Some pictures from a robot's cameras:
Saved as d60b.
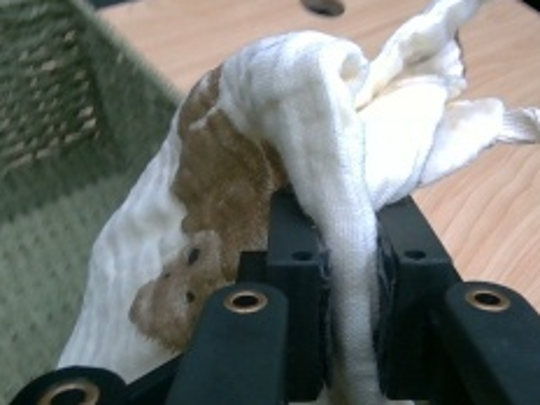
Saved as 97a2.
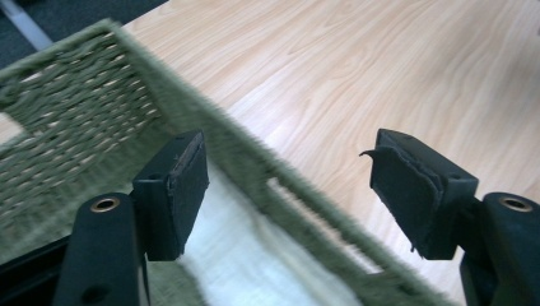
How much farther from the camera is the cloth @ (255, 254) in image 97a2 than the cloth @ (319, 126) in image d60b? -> 138 mm.
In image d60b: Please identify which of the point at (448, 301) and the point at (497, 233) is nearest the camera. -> The point at (448, 301).
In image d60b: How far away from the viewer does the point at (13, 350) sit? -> 275 mm.
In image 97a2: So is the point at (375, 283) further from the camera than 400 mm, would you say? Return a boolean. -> False
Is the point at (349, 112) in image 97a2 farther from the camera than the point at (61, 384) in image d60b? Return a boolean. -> True
